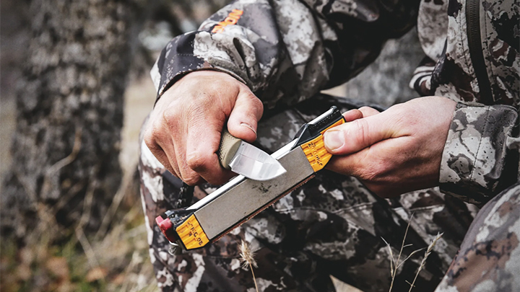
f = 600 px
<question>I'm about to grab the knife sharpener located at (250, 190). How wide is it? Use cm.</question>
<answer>3.3 centimetres</answer>
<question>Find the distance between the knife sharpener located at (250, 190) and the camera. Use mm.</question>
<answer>490 millimetres</answer>
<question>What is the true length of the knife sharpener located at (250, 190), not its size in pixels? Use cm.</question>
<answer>17.2 centimetres</answer>
